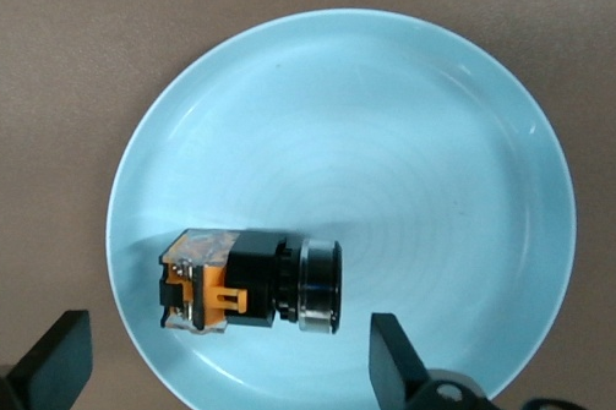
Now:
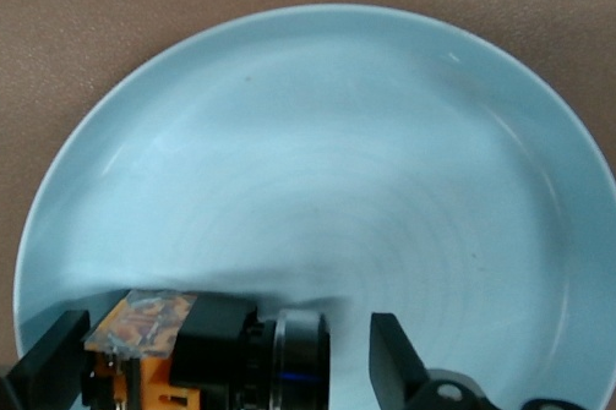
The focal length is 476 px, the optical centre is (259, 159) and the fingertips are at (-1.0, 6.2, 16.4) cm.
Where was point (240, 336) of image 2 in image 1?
[275, 254]
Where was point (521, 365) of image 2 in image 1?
[493, 289]
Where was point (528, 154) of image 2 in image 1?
[500, 128]
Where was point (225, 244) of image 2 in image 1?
[261, 193]
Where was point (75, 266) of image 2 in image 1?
[149, 209]
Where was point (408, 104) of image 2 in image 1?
[403, 86]
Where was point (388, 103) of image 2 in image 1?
[387, 85]
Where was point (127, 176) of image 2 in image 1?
[187, 141]
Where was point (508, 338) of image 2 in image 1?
[484, 267]
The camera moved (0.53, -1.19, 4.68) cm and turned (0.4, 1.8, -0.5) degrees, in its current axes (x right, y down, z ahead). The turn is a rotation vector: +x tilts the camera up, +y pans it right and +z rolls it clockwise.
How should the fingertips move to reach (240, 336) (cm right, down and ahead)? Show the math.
Match in image 1: (275, 254)
Lens distortion: small
Without the rotation = (275, 254) rotated by (-0.4, -1.8, 0.5) degrees = (259, 257)
Disparity in y = 257 - 336 = -79 px
Pixels from centre = 257 - 159 = 98 px
Depth = (focal length · move down - pixels from centre · move ahead) / disparity = (476 · (-1.19) - 98 · 4.68) / (-79) = (-566.44 - 458.64) / (-79) = -1025.08 / (-79) = 13.0 cm
Right of the camera = (x - centre x) · depth / focal length = (240 - 259) · 13.0 / 476 = -0.5 cm
Down from the camera = (y - centre y) · depth / focal length = (336 - 159) · 13.0 / 476 = 4.8 cm
Offset = (right, down, depth) - fingertips = (-0.5, 4.8, 13.0) - (-1.0, 6.2, 16.4) = (0.5, -1.4, -3.4) cm
Would the fingertips close on that exact spot? maybe
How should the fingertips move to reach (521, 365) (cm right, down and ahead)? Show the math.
Match in image 1: (493, 289)
Lens distortion: small
Without the rotation = (493, 289) rotated by (-0.4, -1.8, 0.5) degrees = (474, 293)
Disparity in y = 293 - 365 = -72 px
Pixels from centre = 293 - 159 = 134 px
Depth = (focal length · move down - pixels from centre · move ahead) / disparity = (476 · (-1.19) - 134 · 4.68) / (-72) = (-566.44 - 627.12) / (-72) = -1193.56 / (-72) = 16.6 cm
Right of the camera = (x - centre x) · depth / focal length = (521 - 259) · 16.6 / 476 = 9.1 cm
Down from the camera = (y - centre y) · depth / focal length = (365 - 159) · 16.6 / 476 = 7.2 cm
Offset = (right, down, depth) - fingertips = (9.1, 7.2, 16.6) - (-1.0, 6.2, 16.4) = (10.1, 1.0, 0.2) cm
Would the fingertips close on that exact spot? no
